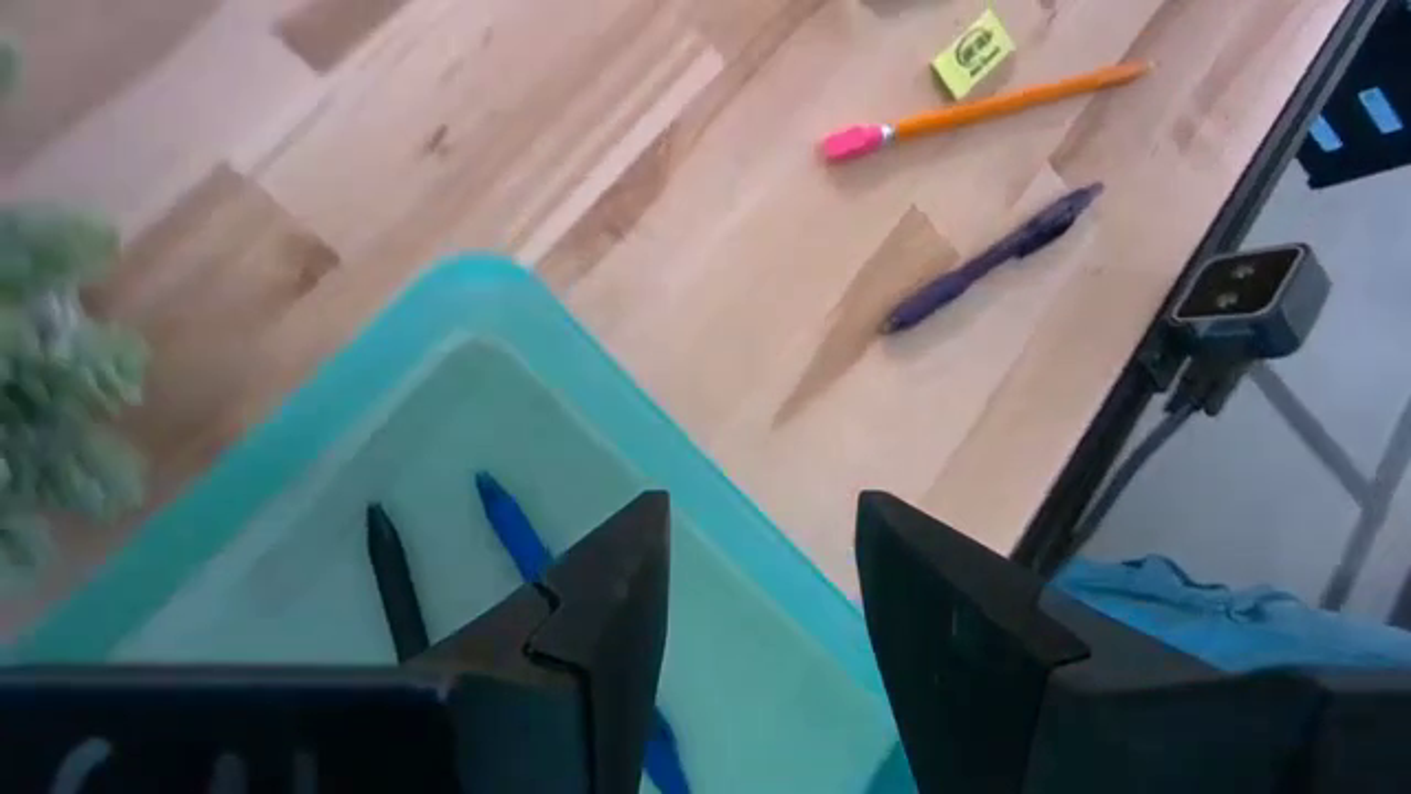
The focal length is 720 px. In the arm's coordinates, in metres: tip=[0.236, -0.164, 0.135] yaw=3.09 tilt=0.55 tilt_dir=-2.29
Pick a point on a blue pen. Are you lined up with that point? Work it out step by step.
Blue pen: at (512, 530)
Going straight down, the gripper lands at: (588, 487)
Gap right in the picture ≈ -0.026 m
Gap up in the picture ≈ -0.014 m
Picture right, in the arm's axes = (cos(yaw), sin(yaw)) = (cos(3.09), sin(3.09)) = (-0.999, 0.052)
Picture up, in the arm's axes = (-sin(yaw), cos(yaw)) = (-0.052, -0.999)
Move = gap right × picture right + gap up × picture up = -0.026 × (-0.999, 0.052) + (-0.014) × (-0.052, -0.999) = (0.027, 0.013) m
Goal = tip + move = (0.236, -0.164) + (0.027, 0.013) = (0.263, -0.151) m
Length of the move = √(0.027² + 0.013²) = 0.030 m
Lined up (within 0.02 m)? 0.030 ≥ 0.02, so no
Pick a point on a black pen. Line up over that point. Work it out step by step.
Black pen: at (391, 578)
Going straight down, the gripper lands at: (588, 487)
Gap right in the picture ≈ -0.064 m
Gap up in the picture ≈ -0.028 m
Picture right, in the arm's axes = (cos(yaw), sin(yaw)) = (cos(3.09), sin(3.09)) = (-0.999, 0.052)
Picture up, in the arm's axes = (-sin(yaw), cos(yaw)) = (-0.052, -0.999)
Move = gap right × picture right + gap up × picture up = -0.064 × (-0.999, 0.052) + (-0.028) × (-0.052, -0.999) = (0.065, 0.025) m
Goal = tip + move = (0.236, -0.164) + (0.065, 0.025) = (0.301, -0.139) m
Length of the move = √(0.065² + 0.025²) = 0.070 m
Lined up before moving (within 0.02 m)? 0.070 ≥ 0.02, so no
